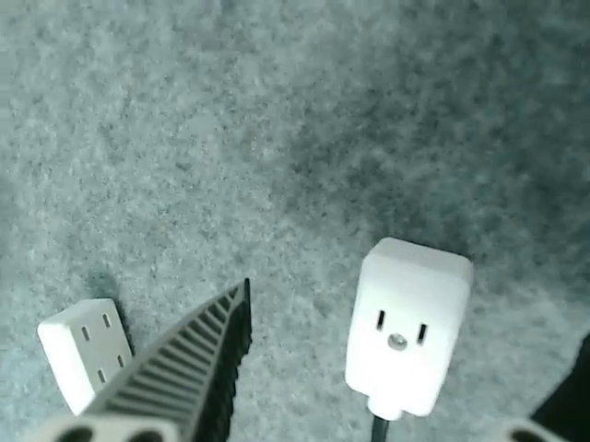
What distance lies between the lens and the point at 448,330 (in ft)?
0.380

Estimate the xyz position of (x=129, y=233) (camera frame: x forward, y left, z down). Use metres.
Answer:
(0.192, 0.076, 0.005)

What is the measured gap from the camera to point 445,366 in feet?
0.394

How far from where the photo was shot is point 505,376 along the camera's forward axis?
0.131 m

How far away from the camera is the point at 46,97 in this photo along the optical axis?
0.650ft

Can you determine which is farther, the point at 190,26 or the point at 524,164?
the point at 190,26

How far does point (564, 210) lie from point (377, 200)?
52 mm

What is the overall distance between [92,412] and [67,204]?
0.157 meters

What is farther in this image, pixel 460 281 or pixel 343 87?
pixel 343 87

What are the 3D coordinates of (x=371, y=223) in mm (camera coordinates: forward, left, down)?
(141, -26, 0)

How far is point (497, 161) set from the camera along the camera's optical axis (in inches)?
4.73

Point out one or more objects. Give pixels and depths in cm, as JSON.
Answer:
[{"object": "socket block", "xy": [78, 354], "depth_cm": 18.3}, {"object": "corded socket", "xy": [411, 276], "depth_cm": 11.6}]

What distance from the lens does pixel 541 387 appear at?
0.416ft

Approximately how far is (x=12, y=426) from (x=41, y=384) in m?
0.066

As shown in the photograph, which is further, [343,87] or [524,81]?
[343,87]

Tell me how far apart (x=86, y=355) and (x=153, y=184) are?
82 mm

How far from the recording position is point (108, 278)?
0.673ft

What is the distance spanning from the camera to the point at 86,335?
0.614 feet
